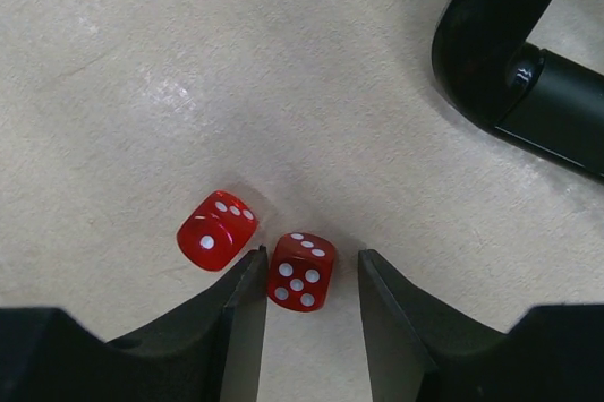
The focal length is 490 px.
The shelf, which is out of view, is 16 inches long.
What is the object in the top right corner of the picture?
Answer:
It is a glossy black object with a curved, tube-like shape, only partly in view.
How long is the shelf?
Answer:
The shelf is 16 inches long.
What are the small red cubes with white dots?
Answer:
They are dice.
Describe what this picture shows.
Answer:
Two red dice with white dots sit on a pale, speckled surface near the black fingers of a gripper, with part of a glossy black object at the upper right.
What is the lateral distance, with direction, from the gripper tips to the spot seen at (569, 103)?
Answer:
61 millimeters right.
